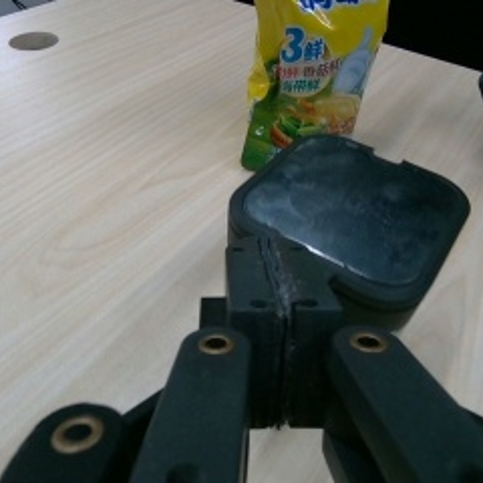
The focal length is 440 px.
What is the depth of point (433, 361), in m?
0.214
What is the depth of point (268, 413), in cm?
8.2
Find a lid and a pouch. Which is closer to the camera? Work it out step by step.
Lid: at (351, 216), depth ≈ 14.9 cm
Pouch: at (316, 69), depth ≈ 26.2 cm
Depths: 14.9 < 26.2
Answer: lid
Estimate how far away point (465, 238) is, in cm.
27.7
